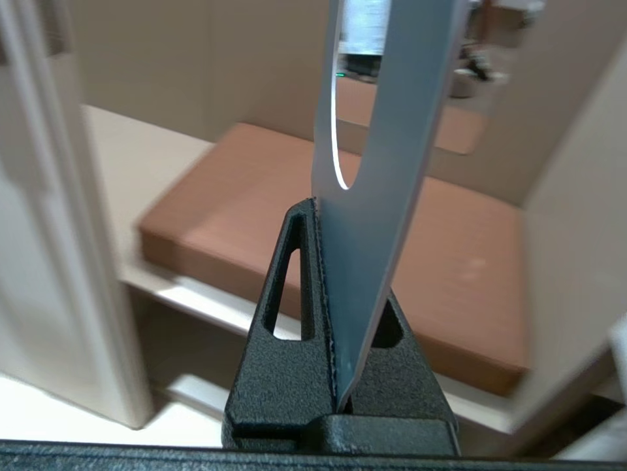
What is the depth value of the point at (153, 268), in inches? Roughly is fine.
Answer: 30 in
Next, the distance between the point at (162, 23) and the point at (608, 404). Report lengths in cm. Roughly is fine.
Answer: 105 cm
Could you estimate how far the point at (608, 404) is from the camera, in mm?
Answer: 547 mm
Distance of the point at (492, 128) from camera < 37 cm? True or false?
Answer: false
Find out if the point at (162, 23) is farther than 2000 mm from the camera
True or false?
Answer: false
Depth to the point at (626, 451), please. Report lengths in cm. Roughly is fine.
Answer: 47 cm
